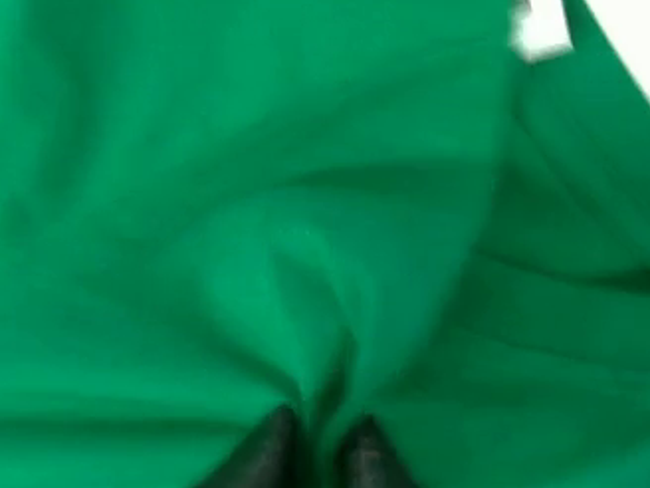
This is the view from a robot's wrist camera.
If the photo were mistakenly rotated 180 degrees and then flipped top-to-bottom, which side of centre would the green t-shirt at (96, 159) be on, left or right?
right
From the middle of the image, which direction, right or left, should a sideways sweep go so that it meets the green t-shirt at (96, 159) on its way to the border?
left
